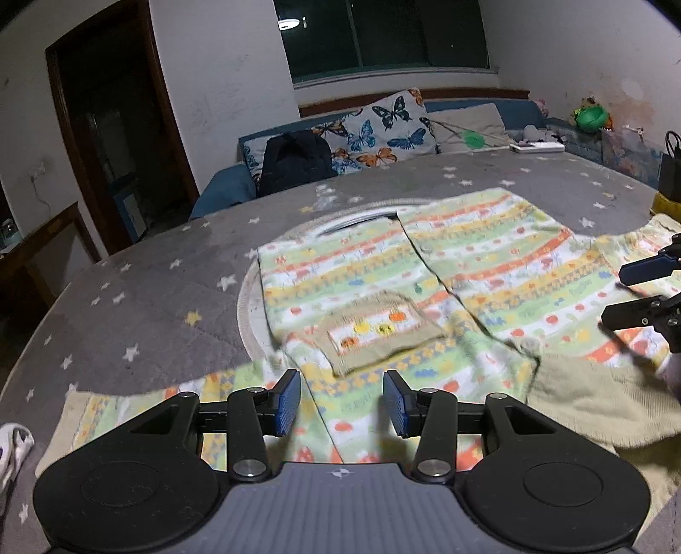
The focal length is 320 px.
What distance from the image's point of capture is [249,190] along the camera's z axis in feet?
4.466

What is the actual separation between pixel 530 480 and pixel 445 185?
0.468 metres

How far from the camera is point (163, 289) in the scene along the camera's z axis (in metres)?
0.345

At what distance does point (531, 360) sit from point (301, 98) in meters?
2.443

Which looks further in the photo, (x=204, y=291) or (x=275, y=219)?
(x=275, y=219)

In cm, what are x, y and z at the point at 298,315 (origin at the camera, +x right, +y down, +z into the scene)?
(-3.6, 1.3, 25.3)

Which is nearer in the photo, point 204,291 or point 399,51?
point 204,291

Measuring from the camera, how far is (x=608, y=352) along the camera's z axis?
0.494 feet

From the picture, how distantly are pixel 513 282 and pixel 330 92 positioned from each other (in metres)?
2.404

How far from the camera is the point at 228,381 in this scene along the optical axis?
194mm

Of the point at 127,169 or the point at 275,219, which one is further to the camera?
the point at 127,169

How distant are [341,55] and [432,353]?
9.301ft

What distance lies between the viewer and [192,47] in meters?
1.304

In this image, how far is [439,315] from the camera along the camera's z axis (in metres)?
0.224

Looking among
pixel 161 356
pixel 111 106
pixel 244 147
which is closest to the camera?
pixel 161 356

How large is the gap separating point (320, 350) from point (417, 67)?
2.871 metres

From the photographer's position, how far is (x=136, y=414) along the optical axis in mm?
186

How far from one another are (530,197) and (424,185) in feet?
0.538

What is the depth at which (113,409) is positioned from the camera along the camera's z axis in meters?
0.192

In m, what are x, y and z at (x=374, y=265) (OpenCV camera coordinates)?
(0.030, -0.032, 0.300)

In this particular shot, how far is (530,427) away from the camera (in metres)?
0.073

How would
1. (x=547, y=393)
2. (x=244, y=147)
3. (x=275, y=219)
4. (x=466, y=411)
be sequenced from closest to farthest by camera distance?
1. (x=466, y=411)
2. (x=547, y=393)
3. (x=275, y=219)
4. (x=244, y=147)

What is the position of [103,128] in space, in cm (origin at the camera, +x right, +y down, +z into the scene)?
(-277.7, -198.4, 245.6)
